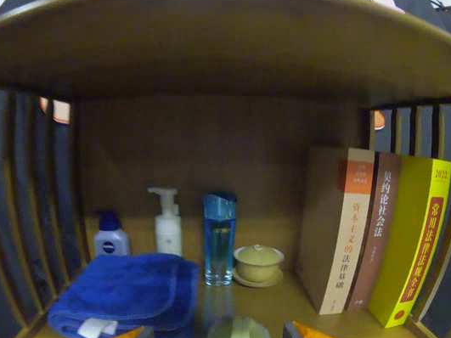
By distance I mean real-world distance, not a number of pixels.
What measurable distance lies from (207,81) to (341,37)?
0.734ft

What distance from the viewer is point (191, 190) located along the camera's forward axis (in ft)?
1.608

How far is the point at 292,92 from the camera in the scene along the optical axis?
432 mm

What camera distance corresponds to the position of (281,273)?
1.513 feet

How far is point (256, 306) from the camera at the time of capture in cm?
38.1

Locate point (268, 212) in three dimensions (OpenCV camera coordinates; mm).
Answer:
(81, 89, 505)

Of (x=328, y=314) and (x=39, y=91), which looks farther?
(x=328, y=314)

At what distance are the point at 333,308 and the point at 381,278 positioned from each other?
0.091 m

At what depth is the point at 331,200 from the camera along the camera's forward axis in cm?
37.5

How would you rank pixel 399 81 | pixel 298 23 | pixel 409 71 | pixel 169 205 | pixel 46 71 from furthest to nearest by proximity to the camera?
pixel 169 205, pixel 399 81, pixel 46 71, pixel 409 71, pixel 298 23

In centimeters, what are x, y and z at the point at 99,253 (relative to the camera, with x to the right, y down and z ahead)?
(-22.7, 16.4, 43.6)

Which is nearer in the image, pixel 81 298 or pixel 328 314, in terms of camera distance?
pixel 81 298

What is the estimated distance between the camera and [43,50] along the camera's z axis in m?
0.189

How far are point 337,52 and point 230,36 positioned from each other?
10.0 centimetres

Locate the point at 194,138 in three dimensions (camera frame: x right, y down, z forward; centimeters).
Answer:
(-5.3, -6.2, 48.4)

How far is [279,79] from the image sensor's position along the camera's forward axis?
35.8cm

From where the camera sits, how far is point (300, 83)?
36.9 cm

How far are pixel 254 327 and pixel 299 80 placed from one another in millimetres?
370

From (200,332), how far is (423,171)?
0.380 metres

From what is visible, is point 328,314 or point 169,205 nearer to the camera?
point 328,314

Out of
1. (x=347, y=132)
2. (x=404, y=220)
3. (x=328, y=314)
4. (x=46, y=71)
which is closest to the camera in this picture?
(x=46, y=71)

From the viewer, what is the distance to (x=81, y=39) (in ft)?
0.617

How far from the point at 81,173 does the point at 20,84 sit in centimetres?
24.8
